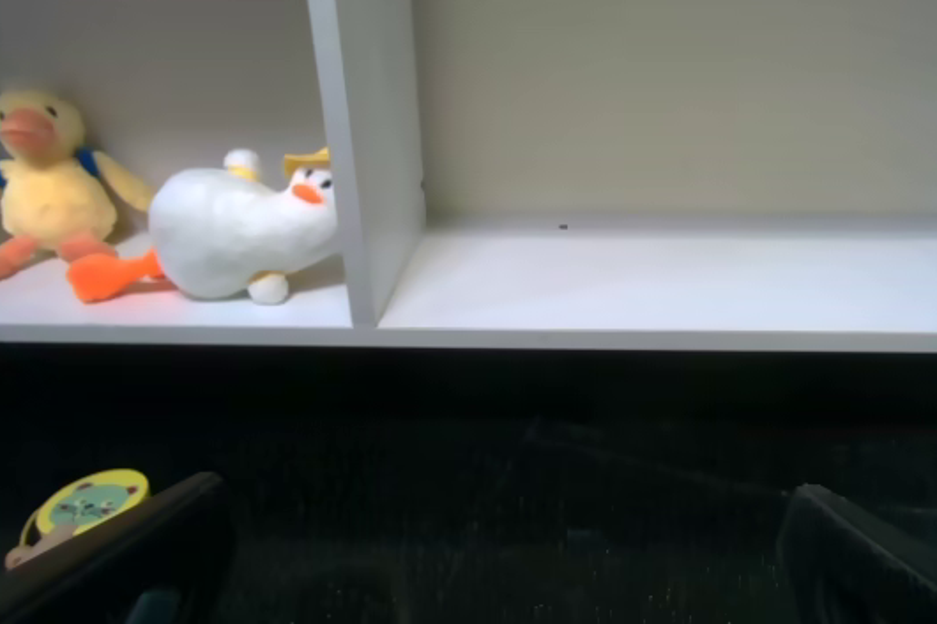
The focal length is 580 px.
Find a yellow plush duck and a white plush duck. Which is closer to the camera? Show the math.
Yellow plush duck: pixel (57, 205), depth ≈ 39.1 cm
White plush duck: pixel (237, 234), depth ≈ 32.8 cm
Compare the depths: 32.8 < 39.1
Answer: white plush duck
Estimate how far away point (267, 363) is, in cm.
43.7
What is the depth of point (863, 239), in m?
0.420
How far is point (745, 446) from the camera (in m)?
0.345
